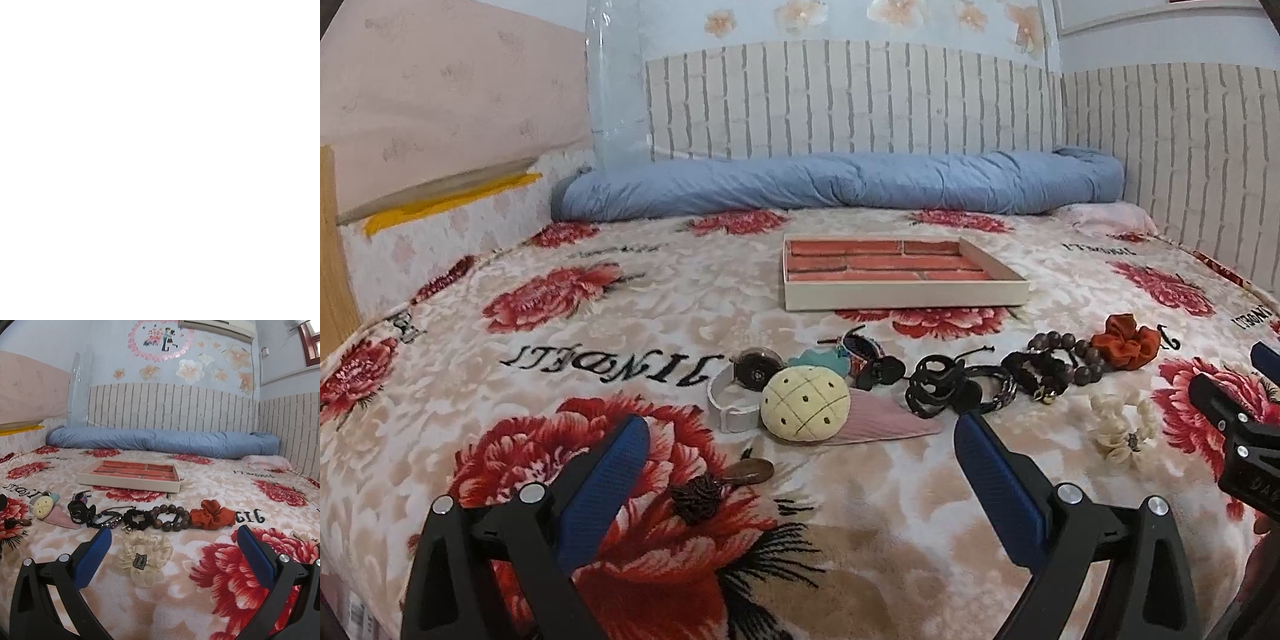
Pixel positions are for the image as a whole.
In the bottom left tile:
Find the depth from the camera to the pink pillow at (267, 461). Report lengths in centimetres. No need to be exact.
approx. 93 centimetres
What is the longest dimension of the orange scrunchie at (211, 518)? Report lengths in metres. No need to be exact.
approx. 0.09 metres
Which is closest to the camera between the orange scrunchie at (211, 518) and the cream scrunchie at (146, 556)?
the cream scrunchie
